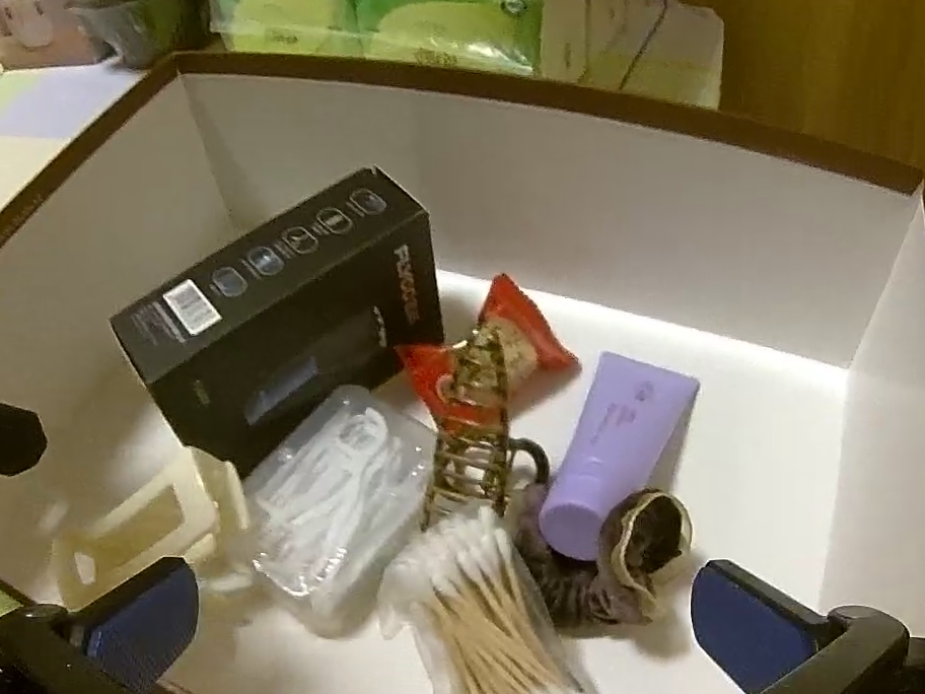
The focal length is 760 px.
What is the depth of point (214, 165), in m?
0.385
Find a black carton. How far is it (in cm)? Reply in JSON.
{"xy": [308, 301], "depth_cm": 27.9}
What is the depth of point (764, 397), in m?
0.318
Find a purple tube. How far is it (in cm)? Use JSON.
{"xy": [636, 402], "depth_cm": 29.7}
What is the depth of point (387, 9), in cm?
43.8
